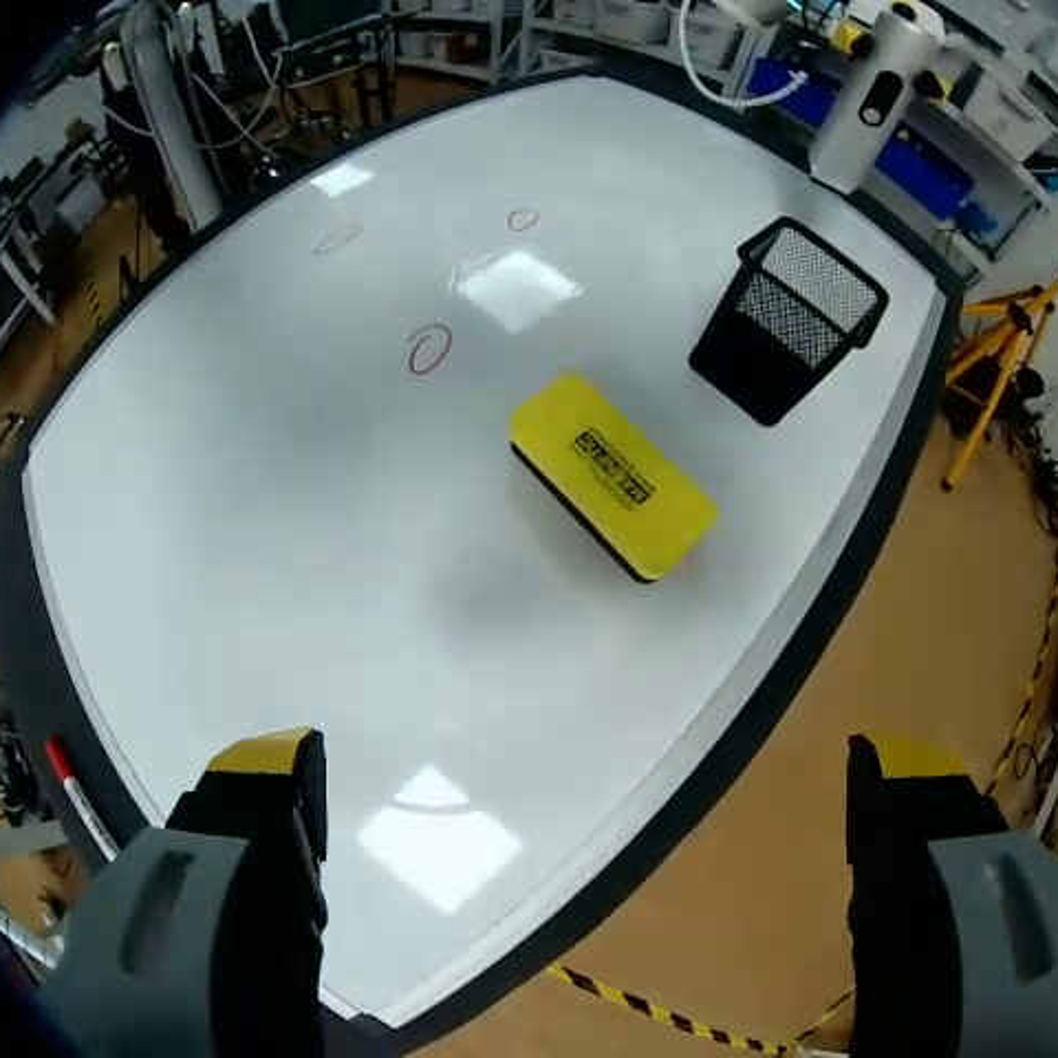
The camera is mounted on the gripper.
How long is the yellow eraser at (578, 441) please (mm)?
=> Taking its longest dimension, the yellow eraser at (578, 441) measures about 110 millimetres.
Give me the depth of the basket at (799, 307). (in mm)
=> Measured from the camera, the basket at (799, 307) is 192 millimetres away.
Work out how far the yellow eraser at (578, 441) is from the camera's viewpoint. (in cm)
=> The depth of the yellow eraser at (578, 441) is 22.6 centimetres.
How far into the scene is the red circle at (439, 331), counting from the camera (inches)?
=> The camera is separated from the red circle at (439, 331) by 10.4 inches.
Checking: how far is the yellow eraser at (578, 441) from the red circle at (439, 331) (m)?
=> The Euclidean distance from the yellow eraser at (578, 441) to the red circle at (439, 331) measures 0.129 metres.
